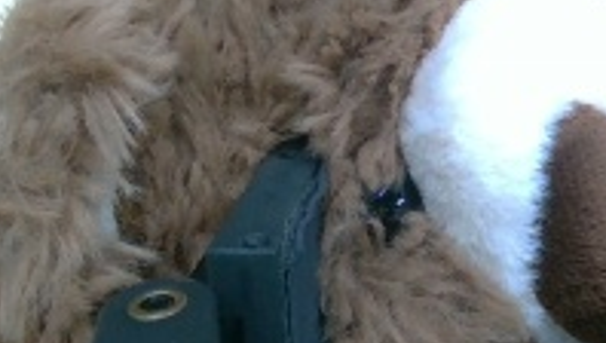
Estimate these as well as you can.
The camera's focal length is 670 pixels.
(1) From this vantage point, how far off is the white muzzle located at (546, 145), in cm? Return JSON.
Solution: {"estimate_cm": 9.2}
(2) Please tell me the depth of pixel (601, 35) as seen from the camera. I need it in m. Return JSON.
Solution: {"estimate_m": 0.096}
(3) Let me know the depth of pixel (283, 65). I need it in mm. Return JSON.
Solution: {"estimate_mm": 113}
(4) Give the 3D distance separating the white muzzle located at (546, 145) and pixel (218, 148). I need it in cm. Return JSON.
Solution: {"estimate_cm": 5.4}
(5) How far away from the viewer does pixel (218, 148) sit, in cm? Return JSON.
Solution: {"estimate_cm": 11.6}
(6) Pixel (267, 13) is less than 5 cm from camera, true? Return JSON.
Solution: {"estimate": false}
